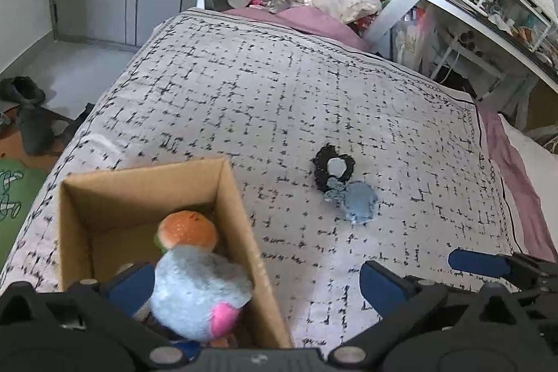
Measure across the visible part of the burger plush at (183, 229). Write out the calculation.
True span ≈ 6.0 cm
Endpoints: (157, 229), (217, 231)
Span in pixels = √((217 − 157)² + (231 − 229)²) = 60 px
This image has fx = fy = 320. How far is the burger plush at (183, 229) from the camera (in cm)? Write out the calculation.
Depth = focal length × true span / span in pixels = 320 × 6.0 / 60 = 32.0 cm
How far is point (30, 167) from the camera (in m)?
0.83
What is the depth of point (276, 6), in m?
0.78
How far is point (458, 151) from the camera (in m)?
0.55
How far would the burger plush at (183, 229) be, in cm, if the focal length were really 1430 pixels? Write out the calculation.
Depth = focal length × true span / span in pixels = 1430 × 6.0 / 60 = 143.0 cm
